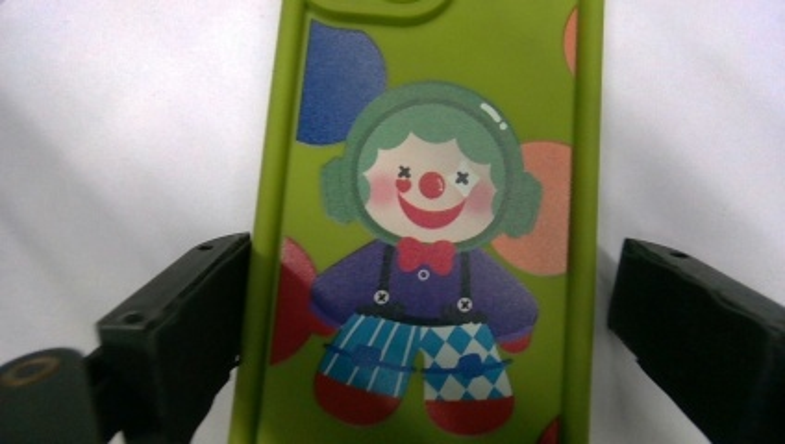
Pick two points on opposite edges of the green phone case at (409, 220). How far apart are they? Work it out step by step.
True span ≈ 7.5 cm
Endpoints: (258, 216), (595, 226)
Apparent span = √((595 − 258)² + (226 − 216)²) = 337 px
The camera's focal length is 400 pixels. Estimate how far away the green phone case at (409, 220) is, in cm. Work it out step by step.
Distance from the camera = focal length × true span ÷ apparent span = 400 × 7.5 ÷ 337 = 8.9 cm
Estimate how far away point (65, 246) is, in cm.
10.1
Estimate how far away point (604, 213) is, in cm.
10.0
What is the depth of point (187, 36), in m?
0.107
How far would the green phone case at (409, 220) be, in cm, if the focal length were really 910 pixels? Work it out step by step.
Distance from the camera = focal length × true span ÷ apparent span = 910 × 7.5 ÷ 337 = 20.3 cm
